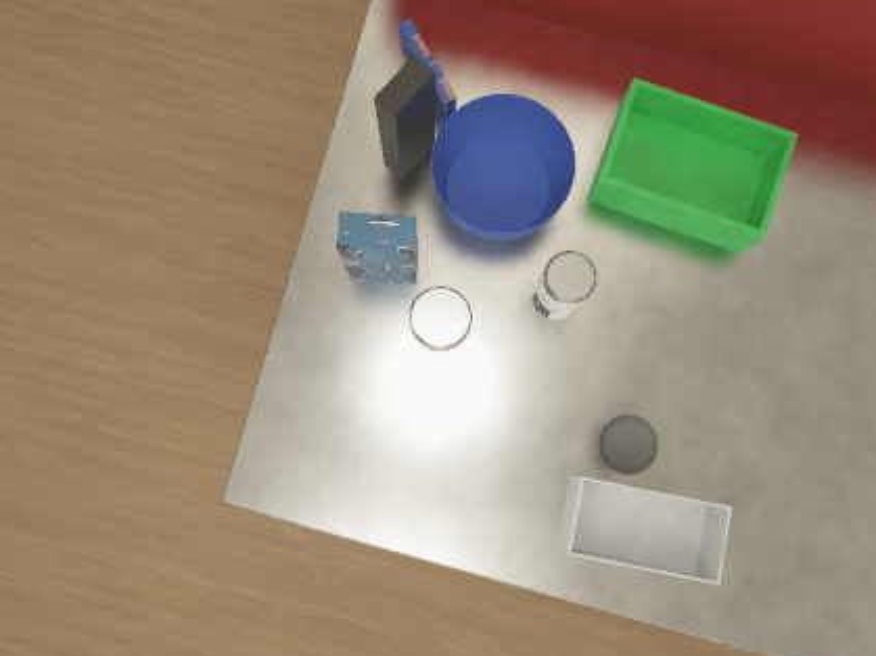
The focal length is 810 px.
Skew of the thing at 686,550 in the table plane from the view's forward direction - 81 deg
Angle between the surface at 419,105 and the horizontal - 89 deg
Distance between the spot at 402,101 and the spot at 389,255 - 18 centimetres
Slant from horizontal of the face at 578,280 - 0 deg
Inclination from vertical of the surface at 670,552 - 90 deg
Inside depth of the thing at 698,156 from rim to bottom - 7 centimetres
